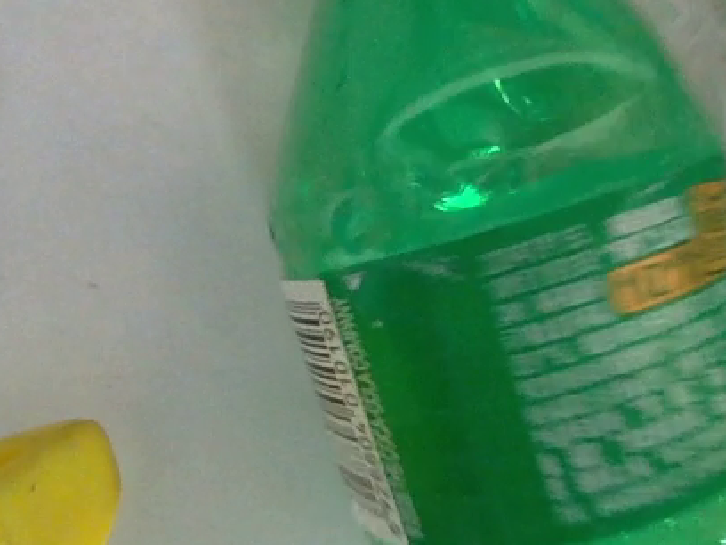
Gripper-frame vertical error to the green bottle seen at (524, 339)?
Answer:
Up by 0.033 meters
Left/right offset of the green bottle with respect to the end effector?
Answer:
Right by 0.005 meters
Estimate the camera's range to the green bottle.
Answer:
0.063 meters
